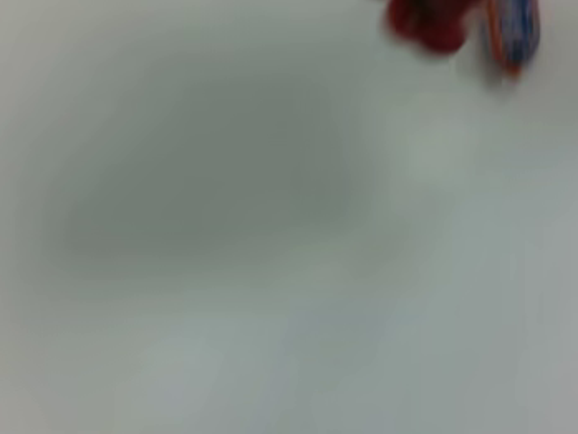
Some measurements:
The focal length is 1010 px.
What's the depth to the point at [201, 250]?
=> 489 mm
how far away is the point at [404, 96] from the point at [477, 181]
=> 56 mm
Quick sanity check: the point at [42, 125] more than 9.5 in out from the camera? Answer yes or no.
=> Yes
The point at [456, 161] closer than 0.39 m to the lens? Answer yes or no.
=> No
